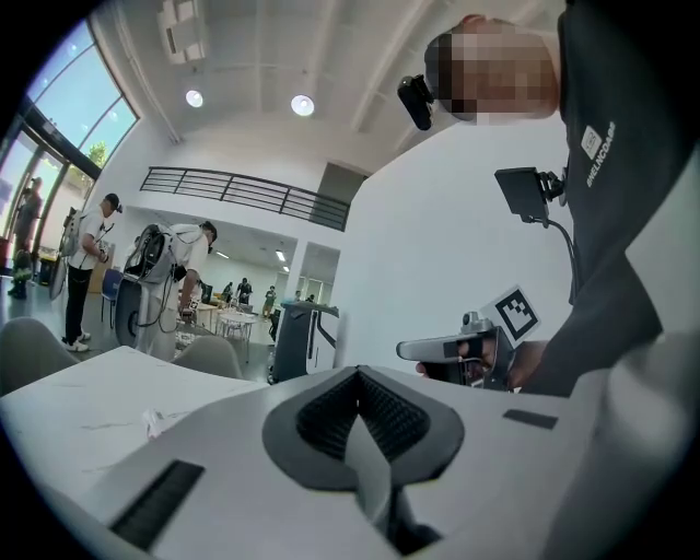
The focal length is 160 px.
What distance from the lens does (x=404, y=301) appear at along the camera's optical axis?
107.3cm

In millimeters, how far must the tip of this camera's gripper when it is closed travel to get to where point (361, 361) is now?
1487

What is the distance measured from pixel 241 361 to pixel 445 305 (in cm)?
273.3

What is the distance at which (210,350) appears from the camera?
0.711 meters

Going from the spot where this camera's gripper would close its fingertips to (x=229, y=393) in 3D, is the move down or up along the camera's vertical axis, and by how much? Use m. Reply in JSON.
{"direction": "down", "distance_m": 0.333}

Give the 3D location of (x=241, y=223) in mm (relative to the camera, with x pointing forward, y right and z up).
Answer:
(3170, -2478, 1289)

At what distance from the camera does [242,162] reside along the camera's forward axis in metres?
3.247

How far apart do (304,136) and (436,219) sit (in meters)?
5.006

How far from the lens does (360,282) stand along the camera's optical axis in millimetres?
1955

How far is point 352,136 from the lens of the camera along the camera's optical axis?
3880 mm

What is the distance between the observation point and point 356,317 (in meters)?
1.820

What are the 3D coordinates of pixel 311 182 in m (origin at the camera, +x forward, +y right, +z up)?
(3.803, -1.056, 2.553)

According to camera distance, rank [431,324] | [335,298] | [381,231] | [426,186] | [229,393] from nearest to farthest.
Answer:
[229,393], [431,324], [426,186], [381,231], [335,298]

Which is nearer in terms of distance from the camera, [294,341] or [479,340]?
[479,340]

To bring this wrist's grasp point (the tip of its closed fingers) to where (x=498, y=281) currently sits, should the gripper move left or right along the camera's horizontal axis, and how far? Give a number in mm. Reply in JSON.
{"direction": "right", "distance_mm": 545}

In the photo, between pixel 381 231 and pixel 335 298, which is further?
pixel 335 298

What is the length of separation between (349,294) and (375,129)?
5.075m

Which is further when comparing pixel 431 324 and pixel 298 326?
pixel 298 326

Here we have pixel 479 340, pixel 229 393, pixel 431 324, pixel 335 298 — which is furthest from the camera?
pixel 335 298

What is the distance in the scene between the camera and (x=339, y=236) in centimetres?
367.2

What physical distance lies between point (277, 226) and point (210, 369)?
3320 millimetres

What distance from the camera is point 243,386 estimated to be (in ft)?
1.618

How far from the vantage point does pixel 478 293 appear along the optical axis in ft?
1.907

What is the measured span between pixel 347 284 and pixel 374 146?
439.7cm

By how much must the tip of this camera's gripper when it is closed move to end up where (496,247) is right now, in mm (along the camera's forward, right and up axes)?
(426, 571, 189)

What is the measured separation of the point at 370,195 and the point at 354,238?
2.453 ft

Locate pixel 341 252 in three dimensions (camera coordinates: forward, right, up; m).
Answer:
(3.501, -0.226, 0.628)
